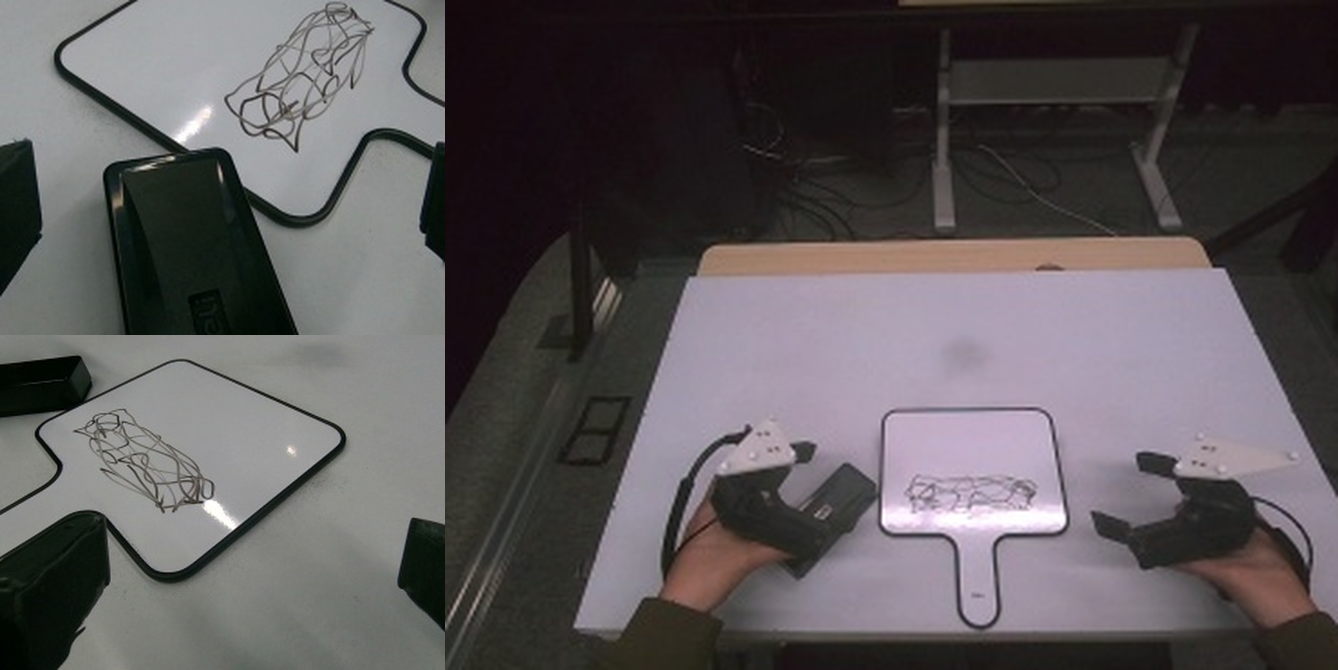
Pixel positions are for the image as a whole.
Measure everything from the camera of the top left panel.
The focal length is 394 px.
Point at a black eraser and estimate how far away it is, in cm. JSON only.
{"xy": [192, 258], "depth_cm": 12.6}
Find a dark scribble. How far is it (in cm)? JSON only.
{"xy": [301, 74], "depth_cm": 22.4}
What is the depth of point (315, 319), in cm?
14.5
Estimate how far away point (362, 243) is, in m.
0.167
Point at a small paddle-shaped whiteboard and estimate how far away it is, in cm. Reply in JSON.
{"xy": [219, 30], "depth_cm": 24.1}
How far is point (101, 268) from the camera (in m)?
0.149
